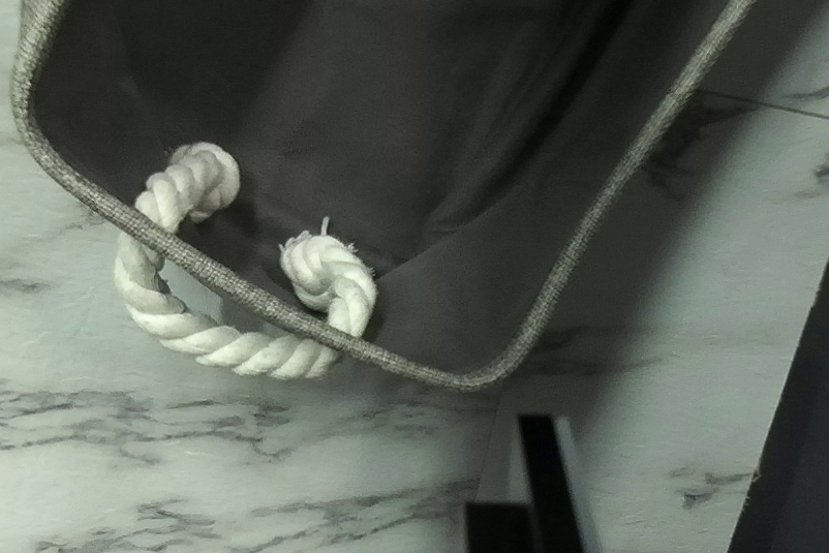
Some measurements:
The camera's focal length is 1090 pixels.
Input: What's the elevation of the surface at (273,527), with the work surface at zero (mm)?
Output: 0mm
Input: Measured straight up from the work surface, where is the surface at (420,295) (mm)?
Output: 59mm
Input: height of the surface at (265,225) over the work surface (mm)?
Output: 16mm
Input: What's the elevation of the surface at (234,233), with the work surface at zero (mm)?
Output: 24mm
